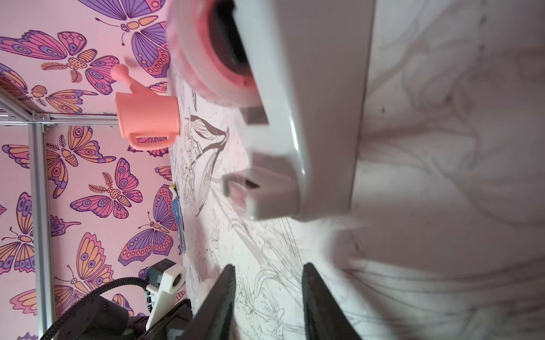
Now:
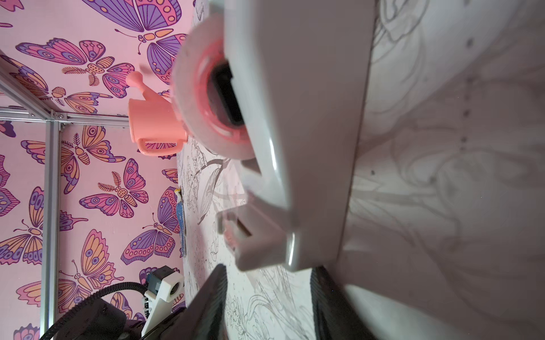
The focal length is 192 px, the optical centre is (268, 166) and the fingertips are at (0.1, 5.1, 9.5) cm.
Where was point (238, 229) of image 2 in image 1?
[246, 187]
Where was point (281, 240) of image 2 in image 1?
[292, 188]
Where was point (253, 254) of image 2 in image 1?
[263, 203]
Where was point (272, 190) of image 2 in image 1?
[281, 138]
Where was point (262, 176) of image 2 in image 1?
[269, 126]
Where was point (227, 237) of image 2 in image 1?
[232, 196]
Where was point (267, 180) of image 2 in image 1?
[275, 129]
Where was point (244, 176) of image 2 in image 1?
[249, 136]
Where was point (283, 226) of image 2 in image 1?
[293, 174]
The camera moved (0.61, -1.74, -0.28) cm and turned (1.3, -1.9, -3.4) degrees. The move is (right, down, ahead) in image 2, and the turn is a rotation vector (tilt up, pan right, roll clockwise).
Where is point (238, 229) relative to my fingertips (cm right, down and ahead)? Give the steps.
Match in image 1: (246, 187)
Lens distortion: small
Without the rotation = (246, 187) rotated by (-1.3, 1.9, 3.4) degrees = (251, 190)
Disparity in y = 190 - 229 = -39 px
Pixels from centre = 190 - 166 = 24 px
Depth = (focal length * move down - pixels from centre * move ahead) / disparity = (192 * (-1.74) - 24 * (-0.28)) / (-39) = (-334.08 - (-6.72)) / (-39) = -327.36 / (-39) = 8.4 cm
Right of the camera ~ -1.3 cm
Down from the camera ~ 2.6 cm
From the fingertips = (right, down, depth) - fingertips = (-1.3, 2.6, 8.4) - (0.1, 5.1, 9.5) = (-1.4, -2.5, -1.1) cm
If I closed now, would that point be between the fingertips? no
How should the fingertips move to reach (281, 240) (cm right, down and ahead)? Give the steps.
Match in image 1: (292, 188)
Lens distortion: small, but non-square pixels can throw off triangulation
Estimated depth ~ 7.8 cm
Right of the camera ~ 0.5 cm
Down from the camera ~ 2.8 cm
From the fingertips = (right, down, depth) - fingertips = (0.5, 2.8, 7.8) - (0.1, 5.1, 9.5) = (0.4, -2.3, -1.7) cm
If I closed now, would that point be between the fingertips? no
